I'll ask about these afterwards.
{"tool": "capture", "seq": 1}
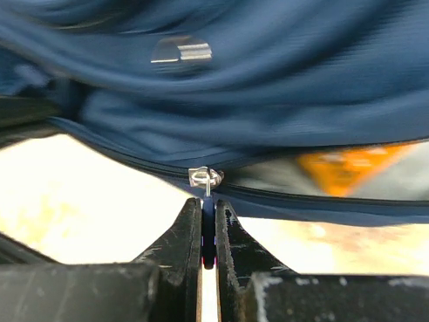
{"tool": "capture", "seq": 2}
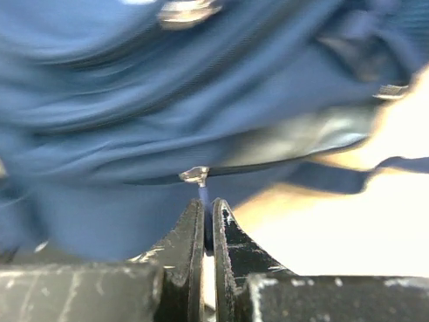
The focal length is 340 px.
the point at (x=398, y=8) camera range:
19.7 centimetres
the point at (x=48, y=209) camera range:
18.8 centimetres
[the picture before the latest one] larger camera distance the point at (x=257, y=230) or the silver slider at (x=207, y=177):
the point at (x=257, y=230)
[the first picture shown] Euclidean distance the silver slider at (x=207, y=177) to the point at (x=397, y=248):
15.5 centimetres
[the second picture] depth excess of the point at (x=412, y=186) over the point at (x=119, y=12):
12.6 centimetres
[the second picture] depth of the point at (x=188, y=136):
16.6 centimetres
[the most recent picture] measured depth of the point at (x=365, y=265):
26.6 centimetres
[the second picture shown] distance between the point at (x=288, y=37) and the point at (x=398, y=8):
8.1 centimetres
